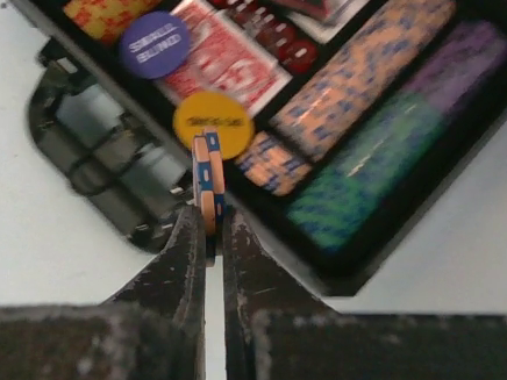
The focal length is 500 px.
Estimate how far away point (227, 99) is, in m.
0.317
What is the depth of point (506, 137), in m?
0.346
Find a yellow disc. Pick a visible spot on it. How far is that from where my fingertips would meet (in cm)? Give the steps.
Where the fingertips would meet: at (216, 217), depth ≈ 14.9 cm
Yellow disc: at (208, 110), depth ≈ 31.0 cm
Ahead = object depth - fingertip depth = 31.0 - 14.9 = 16.1 cm
Right of the fingertips ≈ -0.5 cm
Down from the fingertips ≈ -4.7 cm
Total distance = √(ahead² + right² + down²) = √(16.1² + (-0.5)² + (-4.7)²) = 16.8 cm
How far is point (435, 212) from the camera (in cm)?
33.5
